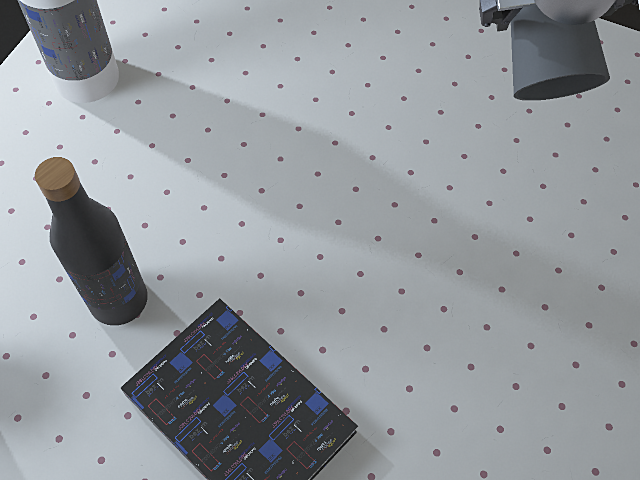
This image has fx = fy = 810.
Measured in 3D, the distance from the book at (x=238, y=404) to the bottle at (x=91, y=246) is 20 cm.
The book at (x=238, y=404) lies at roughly 75 cm from the camera.
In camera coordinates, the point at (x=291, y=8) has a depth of 101 cm.
